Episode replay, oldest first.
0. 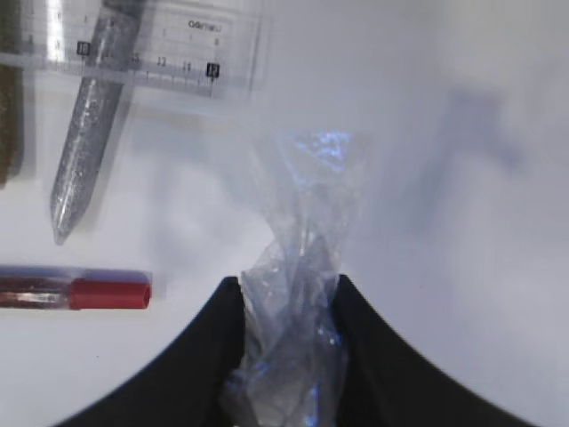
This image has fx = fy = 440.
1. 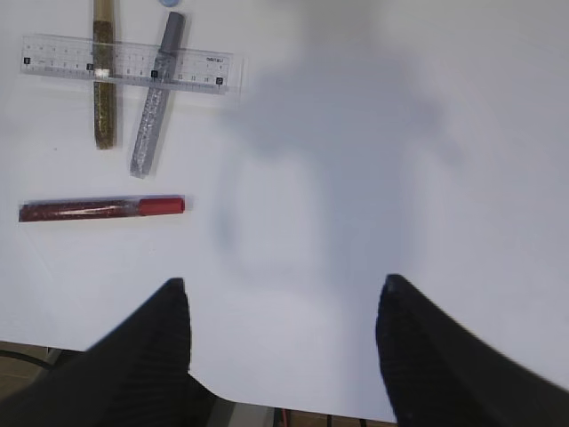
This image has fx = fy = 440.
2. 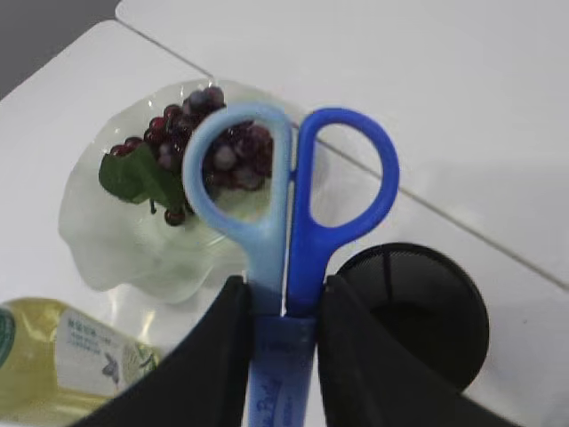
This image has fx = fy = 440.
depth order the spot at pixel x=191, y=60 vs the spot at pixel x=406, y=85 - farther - The spot at pixel x=191, y=60.
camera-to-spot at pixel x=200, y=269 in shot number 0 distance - 8 inches.
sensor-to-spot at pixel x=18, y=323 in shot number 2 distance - 9 inches.
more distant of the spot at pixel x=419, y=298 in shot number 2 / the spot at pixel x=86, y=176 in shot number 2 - The spot at pixel x=86, y=176 in shot number 2.
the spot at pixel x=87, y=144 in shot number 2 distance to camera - 19 inches.
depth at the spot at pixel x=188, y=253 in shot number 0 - 8 inches.
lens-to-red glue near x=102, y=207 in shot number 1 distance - 14 inches.
